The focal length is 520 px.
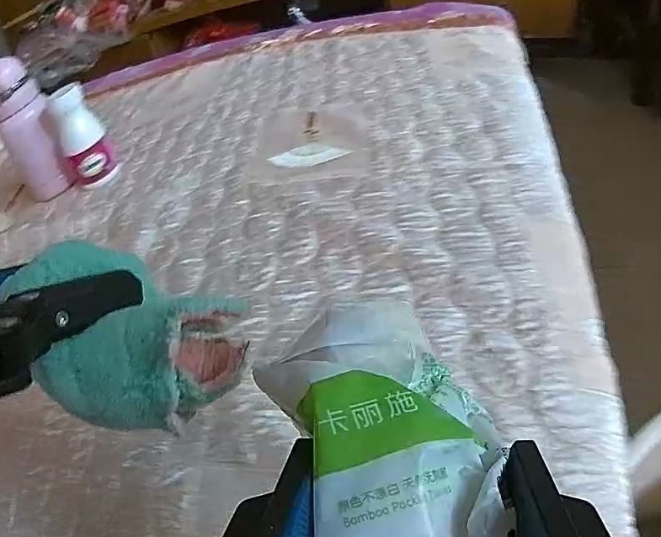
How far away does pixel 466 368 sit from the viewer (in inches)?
9.85

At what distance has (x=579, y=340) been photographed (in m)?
0.245

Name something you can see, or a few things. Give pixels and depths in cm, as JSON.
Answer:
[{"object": "tissue packet", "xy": [393, 485], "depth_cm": 10.1}]

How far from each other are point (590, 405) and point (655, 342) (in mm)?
642

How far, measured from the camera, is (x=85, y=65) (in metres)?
1.429

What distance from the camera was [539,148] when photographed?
1.239 ft

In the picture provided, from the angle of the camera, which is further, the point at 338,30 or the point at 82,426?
the point at 338,30

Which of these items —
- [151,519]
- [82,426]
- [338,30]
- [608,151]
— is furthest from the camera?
[608,151]

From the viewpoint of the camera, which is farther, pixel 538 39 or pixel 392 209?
pixel 538 39

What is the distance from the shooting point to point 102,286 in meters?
0.168

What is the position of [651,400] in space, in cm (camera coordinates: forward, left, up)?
(65.1, -47.5, -19.0)

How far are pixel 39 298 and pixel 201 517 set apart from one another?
137mm

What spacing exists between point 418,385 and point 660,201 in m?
1.068

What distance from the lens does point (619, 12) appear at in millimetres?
1295

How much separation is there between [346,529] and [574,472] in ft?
0.481

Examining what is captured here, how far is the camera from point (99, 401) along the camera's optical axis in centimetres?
14.8

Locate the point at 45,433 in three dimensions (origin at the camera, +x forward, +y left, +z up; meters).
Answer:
(0.283, 0.184, -0.097)

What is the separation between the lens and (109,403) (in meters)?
0.147
